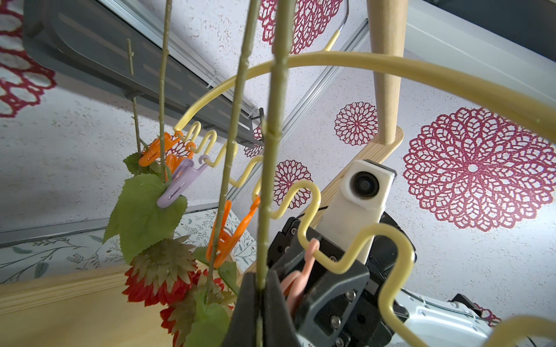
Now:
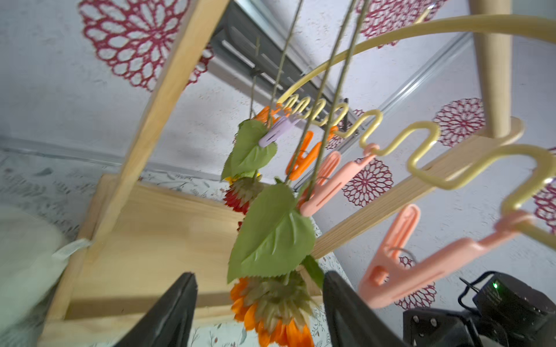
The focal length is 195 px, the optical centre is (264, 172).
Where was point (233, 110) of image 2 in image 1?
[122, 134]
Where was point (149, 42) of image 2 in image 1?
out of view
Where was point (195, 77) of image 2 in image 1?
[35, 96]
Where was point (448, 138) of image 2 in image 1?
[347, 136]
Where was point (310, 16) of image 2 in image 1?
[206, 18]
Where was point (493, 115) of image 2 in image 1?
[385, 128]
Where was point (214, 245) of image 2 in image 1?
[117, 330]
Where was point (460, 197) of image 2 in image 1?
hidden
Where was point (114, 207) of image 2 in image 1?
out of view
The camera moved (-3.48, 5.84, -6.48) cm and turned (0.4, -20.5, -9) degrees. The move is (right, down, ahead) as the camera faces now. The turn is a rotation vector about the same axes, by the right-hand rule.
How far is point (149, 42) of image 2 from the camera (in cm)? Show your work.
Same point in image 1: out of view, so can't triangulate
Depth ≈ 33.6 cm
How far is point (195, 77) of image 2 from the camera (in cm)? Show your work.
Same point in image 1: (35, 96)
Lens distortion: small, but non-square pixels can throw off triangulation
Depth ≈ 42.6 cm
